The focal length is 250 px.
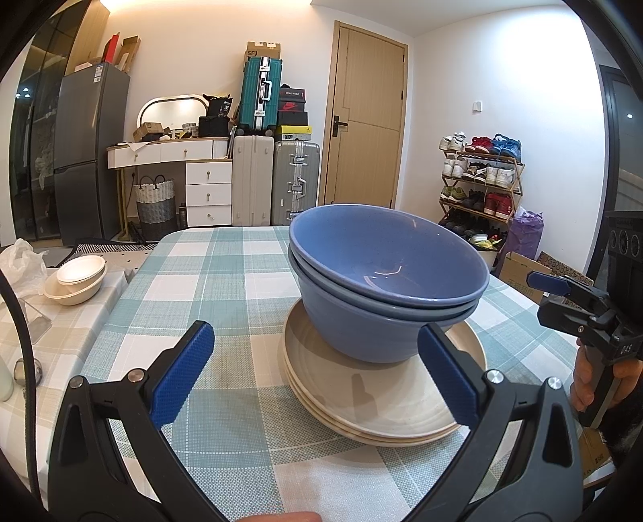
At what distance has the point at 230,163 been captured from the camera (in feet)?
6.61

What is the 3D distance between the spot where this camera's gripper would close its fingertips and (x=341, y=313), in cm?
5.2

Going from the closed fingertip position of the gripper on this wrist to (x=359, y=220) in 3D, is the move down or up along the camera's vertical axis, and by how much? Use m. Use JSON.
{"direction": "up", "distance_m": 0.077}

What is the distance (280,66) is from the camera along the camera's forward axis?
6.248 feet

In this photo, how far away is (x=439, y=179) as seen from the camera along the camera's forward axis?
276.1 centimetres

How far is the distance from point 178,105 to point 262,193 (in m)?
1.33

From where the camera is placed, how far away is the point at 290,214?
2.38 m

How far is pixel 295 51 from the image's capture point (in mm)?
2296

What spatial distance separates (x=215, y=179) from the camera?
2.02 meters

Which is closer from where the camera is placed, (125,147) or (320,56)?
(125,147)

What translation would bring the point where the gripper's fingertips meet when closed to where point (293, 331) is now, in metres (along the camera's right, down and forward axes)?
(-0.022, 0.051, 0.126)

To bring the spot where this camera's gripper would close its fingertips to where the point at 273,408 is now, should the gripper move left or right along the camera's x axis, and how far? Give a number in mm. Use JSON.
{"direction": "left", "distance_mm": 39}

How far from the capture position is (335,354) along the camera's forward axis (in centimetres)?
25.7

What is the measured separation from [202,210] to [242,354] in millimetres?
2122

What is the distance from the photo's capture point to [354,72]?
2.64 m

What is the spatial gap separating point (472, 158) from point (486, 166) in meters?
0.24

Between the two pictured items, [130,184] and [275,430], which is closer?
[275,430]

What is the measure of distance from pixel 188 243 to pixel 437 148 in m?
3.21

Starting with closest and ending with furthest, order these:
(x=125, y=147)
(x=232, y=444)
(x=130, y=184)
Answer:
1. (x=232, y=444)
2. (x=125, y=147)
3. (x=130, y=184)

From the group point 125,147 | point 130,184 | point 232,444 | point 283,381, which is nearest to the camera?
point 232,444

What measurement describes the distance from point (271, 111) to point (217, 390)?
7.853ft

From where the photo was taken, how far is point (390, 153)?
3225mm

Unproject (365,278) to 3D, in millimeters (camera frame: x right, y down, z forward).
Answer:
(66, 33, 310)

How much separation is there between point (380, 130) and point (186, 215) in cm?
270.2

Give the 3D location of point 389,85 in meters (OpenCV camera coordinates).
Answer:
(1.084, -2.423, 2.849)

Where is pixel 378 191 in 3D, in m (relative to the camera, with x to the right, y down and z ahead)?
(0.922, -0.873, 3.373)

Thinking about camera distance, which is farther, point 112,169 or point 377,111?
point 377,111
